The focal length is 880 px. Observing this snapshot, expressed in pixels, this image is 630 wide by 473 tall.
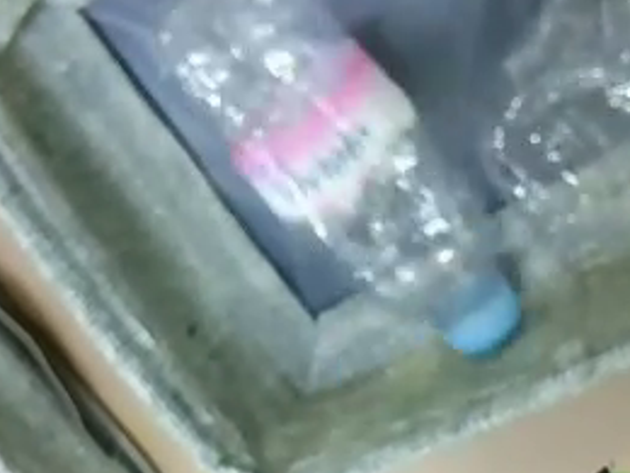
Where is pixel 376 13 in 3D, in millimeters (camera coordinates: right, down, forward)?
(23, -81, 317)

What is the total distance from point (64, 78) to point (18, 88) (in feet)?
0.07

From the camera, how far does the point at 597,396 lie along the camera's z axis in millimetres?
377

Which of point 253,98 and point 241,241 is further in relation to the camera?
point 241,241

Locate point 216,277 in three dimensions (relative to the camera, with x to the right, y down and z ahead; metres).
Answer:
(-0.041, 0.017, 0.369)

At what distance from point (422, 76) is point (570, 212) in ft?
0.25

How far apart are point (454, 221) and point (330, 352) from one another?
0.09 m

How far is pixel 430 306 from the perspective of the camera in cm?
34.7

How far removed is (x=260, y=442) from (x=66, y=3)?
0.622 feet

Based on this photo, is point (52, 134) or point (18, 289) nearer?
point (52, 134)

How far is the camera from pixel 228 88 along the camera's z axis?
30.6 centimetres

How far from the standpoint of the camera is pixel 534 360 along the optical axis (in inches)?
11.77

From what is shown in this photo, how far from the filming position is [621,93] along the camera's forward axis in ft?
1.02

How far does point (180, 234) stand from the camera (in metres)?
0.36

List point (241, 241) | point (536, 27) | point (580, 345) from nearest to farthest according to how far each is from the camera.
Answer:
1. point (580, 345)
2. point (536, 27)
3. point (241, 241)

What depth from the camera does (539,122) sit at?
1.061ft

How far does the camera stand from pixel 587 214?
12.95 inches

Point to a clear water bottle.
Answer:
(330, 154)
